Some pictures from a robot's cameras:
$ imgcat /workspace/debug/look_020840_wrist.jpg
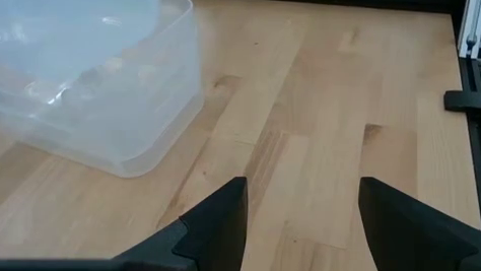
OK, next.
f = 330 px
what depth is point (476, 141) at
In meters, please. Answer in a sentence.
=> The camera is separated from point (476, 141) by 0.277 m.
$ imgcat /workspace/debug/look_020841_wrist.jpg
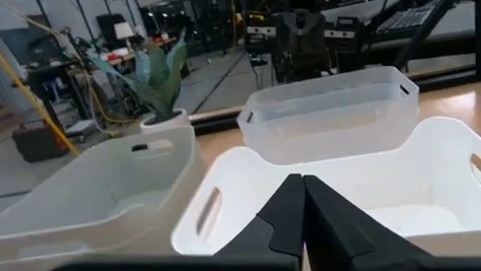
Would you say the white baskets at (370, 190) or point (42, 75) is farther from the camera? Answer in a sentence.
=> In this photo, of the white baskets at (370, 190) and point (42, 75), the more distant one is point (42, 75).
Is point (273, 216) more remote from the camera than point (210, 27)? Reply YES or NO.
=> NO
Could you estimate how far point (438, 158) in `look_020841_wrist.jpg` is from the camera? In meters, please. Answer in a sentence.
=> The camera sees point (438, 158) in `look_020841_wrist.jpg` at a depth of 0.246 m.
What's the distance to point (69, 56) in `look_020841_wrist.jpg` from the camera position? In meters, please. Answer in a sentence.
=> Point (69, 56) in `look_020841_wrist.jpg` sits 3.951 m from the camera.
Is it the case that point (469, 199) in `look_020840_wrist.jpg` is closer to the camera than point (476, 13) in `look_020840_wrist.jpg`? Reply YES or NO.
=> YES
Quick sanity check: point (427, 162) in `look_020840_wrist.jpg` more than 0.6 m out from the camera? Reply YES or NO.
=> NO
